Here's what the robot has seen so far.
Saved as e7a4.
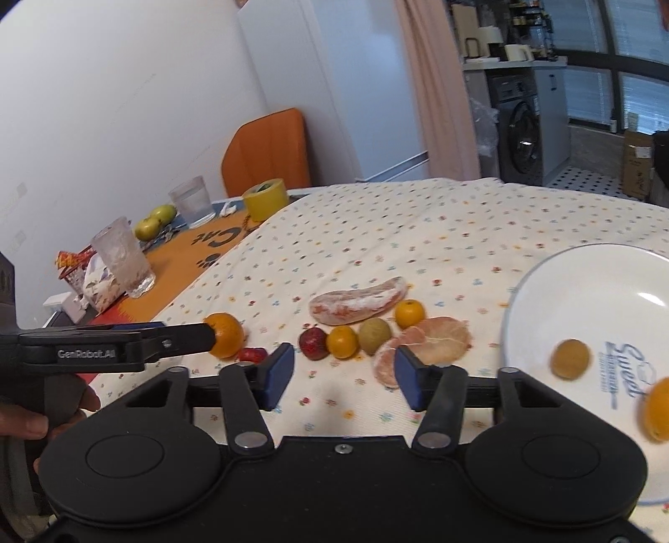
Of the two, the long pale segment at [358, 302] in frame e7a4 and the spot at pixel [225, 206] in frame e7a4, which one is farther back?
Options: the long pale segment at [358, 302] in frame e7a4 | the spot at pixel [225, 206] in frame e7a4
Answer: the spot at pixel [225, 206] in frame e7a4
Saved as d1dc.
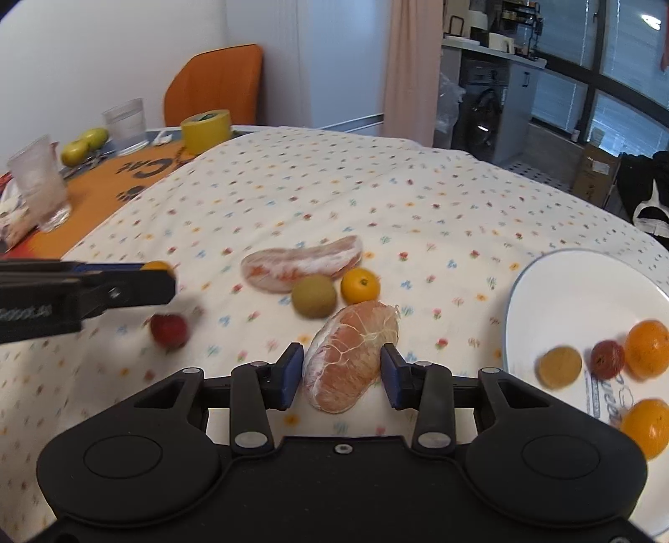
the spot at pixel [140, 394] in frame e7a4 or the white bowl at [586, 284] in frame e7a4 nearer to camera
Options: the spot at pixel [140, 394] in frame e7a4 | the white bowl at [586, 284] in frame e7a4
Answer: the spot at pixel [140, 394] in frame e7a4
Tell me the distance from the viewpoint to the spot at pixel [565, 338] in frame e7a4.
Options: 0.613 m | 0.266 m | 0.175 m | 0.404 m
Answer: 0.175 m
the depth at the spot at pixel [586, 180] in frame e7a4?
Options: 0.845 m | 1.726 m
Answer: 1.726 m
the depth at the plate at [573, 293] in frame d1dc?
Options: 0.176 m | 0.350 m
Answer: 0.176 m
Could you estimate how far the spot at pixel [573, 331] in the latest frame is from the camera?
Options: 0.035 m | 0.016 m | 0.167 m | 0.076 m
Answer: 0.167 m
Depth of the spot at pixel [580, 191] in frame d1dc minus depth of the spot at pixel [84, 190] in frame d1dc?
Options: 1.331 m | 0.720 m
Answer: 1.331 m
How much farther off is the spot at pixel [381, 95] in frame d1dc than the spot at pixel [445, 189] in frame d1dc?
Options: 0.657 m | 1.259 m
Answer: 0.657 m
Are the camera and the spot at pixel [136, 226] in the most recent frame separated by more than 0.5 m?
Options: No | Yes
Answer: No
